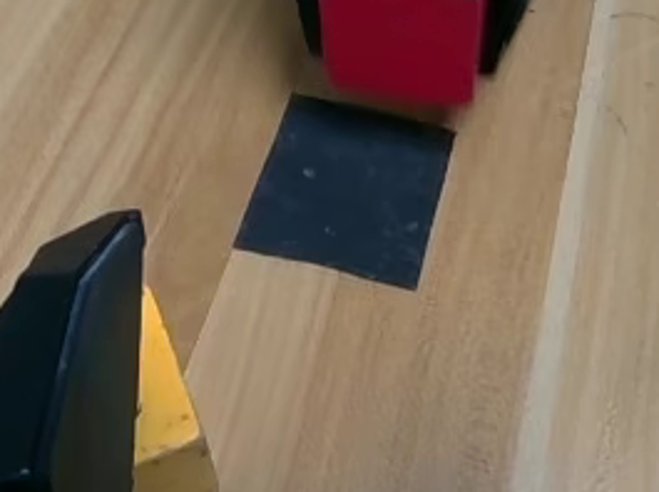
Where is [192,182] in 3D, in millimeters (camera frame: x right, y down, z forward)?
(-37, -17, 266)

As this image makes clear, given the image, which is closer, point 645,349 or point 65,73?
point 645,349

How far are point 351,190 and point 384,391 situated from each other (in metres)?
0.059

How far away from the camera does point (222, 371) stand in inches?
9.30

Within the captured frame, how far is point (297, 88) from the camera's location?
0.285m

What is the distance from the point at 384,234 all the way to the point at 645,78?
0.096m

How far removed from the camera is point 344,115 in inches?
10.96

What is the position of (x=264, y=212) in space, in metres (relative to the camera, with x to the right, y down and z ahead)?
(-0.017, -0.009, 0.261)

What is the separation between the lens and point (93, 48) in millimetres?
292

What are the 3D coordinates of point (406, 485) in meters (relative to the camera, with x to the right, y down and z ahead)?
(0.017, 0.053, 0.222)

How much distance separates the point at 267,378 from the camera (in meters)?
0.235

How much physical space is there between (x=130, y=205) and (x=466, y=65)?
0.095m

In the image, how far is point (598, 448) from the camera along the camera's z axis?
227 millimetres

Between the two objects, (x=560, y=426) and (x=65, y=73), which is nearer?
(x=560, y=426)

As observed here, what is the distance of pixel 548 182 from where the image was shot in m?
0.268

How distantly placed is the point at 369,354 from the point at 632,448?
0.208 feet

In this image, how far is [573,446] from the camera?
228mm

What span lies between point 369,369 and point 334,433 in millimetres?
18

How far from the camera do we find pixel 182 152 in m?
0.271

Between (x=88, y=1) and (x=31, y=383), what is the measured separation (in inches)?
9.52
